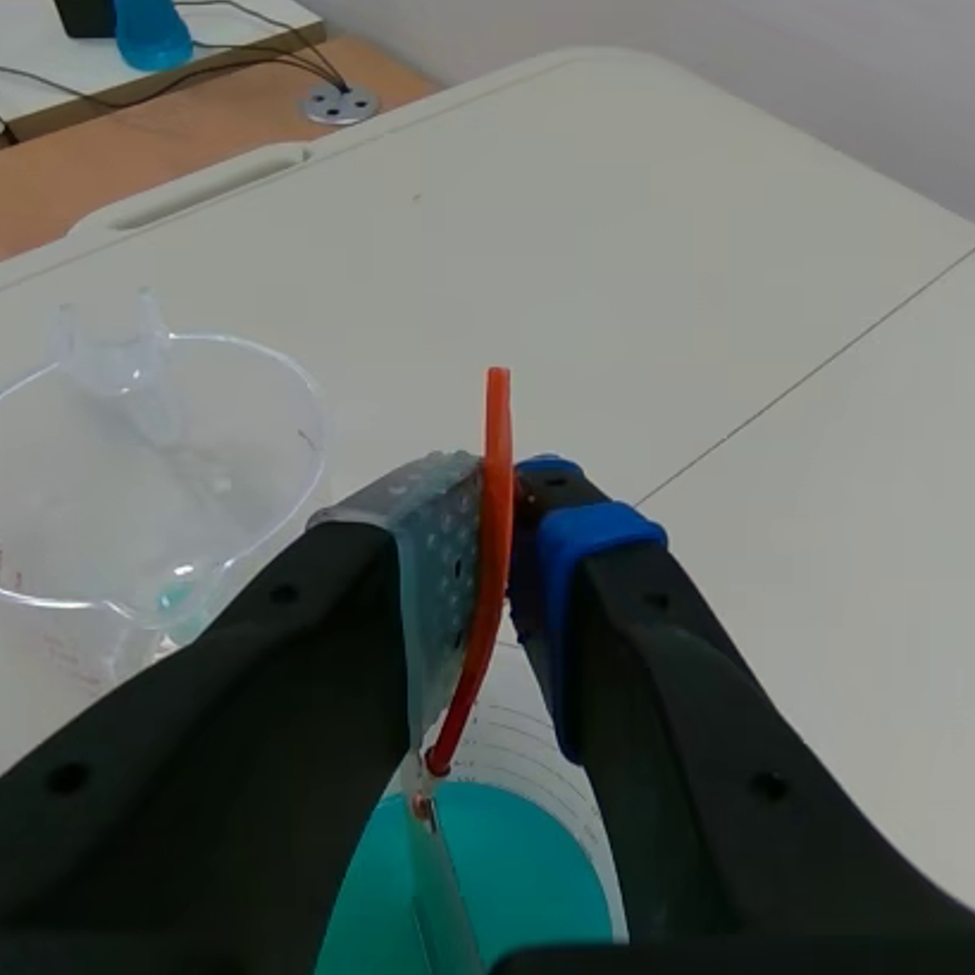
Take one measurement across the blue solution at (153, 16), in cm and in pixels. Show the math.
Physical size ≈ 5.6 cm
Edges: (117, 29), (174, 10)
Apparent size = sqrt((174 - 117)^2 + (29 - 10)^2) = 60 px
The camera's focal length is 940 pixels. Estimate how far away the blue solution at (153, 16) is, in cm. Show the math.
Distance = focal length * physical size / apparent size = 940 * 5.6 / 60 = 87.7 cm
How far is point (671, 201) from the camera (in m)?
0.465
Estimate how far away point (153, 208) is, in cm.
44.2
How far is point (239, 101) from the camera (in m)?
0.894
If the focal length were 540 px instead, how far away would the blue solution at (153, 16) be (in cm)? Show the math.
Distance = focal length * physical size / apparent size = 540 * 5.6 / 60 = 50.4 cm
